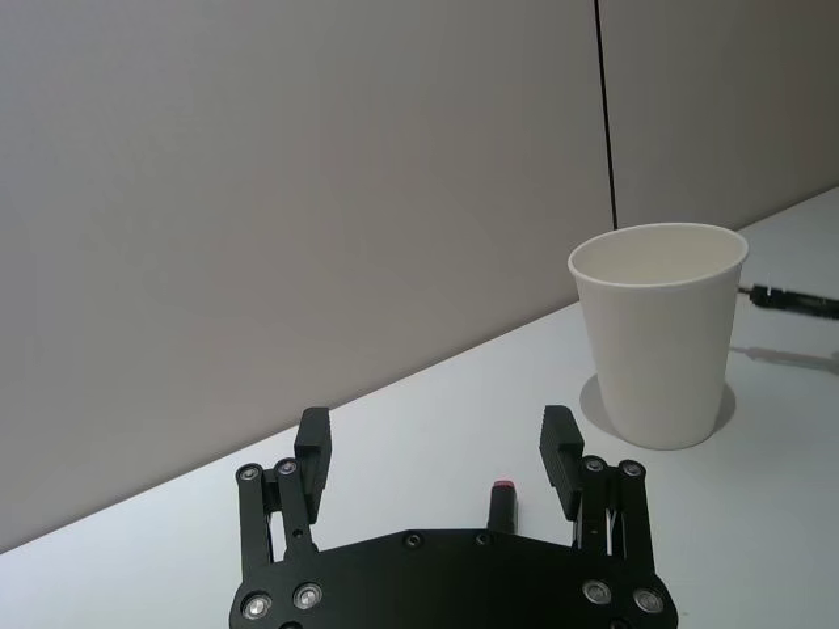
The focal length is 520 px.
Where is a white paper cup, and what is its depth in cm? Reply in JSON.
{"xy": [656, 336], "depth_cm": 26.0}
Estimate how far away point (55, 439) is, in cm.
34.8
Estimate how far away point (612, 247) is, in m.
0.32
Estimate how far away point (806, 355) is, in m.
0.34
